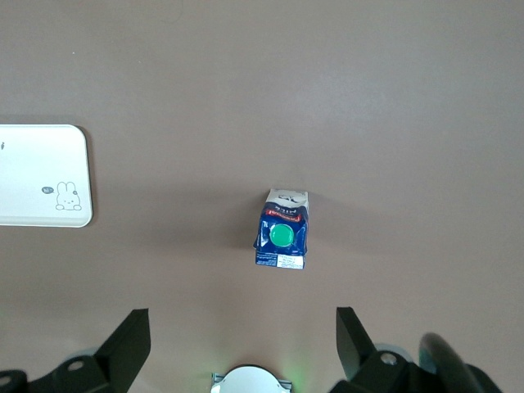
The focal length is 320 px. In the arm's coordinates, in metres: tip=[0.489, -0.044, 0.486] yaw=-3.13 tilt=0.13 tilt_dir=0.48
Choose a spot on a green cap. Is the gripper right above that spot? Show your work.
Green cap: pixel (281, 233)
Where the gripper would land: (283, 185)
Error right in the picture ≈ 0.005 m
Error up in the picture ≈ -0.042 m
Picture right, in the arm's axes = (cos(yaw), sin(yaw)) = (cos(-3.13), sin(-3.13)) = (-1.000, -0.012)
Picture up, in the arm's axes = (-sin(yaw), cos(yaw)) = (0.012, -1.000)
Move = error right × picture right + error up × picture up = 0.005 × (-1.000, -0.012) + (-0.042) × (0.012, -1.000) = (-0.006, 0.042) m
Target = tip + move = (0.489, -0.044) + (-0.006, 0.042) = (0.483, -0.002) m
Length of the move = √((-0.006)² + 0.042²) = 0.042 m
Lined up (within 0.02 m)? 0.042 ≥ 0.02, so no
